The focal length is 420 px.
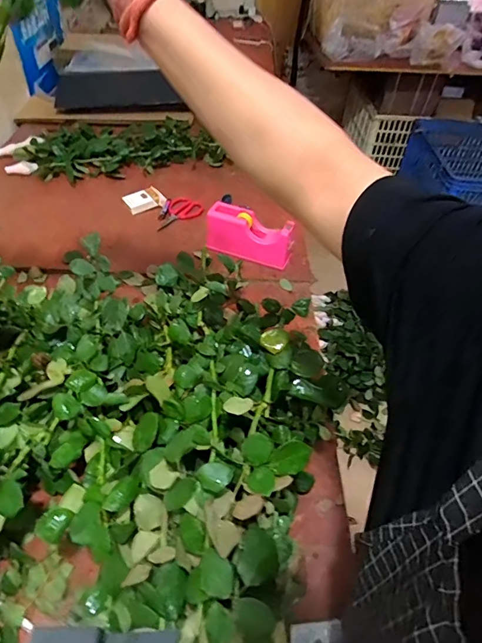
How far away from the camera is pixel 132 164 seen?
1.347 metres

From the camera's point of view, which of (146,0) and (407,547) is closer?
(407,547)

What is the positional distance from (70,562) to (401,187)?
59.5 cm

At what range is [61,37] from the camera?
6.692ft

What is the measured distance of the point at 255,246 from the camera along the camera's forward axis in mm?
991

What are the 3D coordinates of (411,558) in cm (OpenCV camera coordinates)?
(11.4, 15.8, 28.1)

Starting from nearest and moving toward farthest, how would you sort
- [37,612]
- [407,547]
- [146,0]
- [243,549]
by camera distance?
[407,547], [146,0], [243,549], [37,612]

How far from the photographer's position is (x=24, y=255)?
3.492ft

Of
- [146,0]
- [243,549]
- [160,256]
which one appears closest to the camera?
[146,0]

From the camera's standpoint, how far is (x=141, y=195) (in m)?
1.145

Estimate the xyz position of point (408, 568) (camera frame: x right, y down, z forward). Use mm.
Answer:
(112, 166, 283)

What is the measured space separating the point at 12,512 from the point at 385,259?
48.1 centimetres

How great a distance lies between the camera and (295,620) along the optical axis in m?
0.517

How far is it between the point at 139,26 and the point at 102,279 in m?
0.410

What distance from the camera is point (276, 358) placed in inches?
23.72

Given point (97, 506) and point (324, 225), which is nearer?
point (324, 225)

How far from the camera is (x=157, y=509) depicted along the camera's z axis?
476mm

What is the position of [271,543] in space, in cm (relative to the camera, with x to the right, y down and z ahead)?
(2.8, 20.6, 39.1)

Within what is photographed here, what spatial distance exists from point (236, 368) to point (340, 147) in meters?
0.318

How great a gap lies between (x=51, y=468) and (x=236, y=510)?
0.933ft

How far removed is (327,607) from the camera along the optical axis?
21.01 inches

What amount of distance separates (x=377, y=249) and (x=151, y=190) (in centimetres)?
97.5

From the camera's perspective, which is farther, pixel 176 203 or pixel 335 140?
pixel 176 203
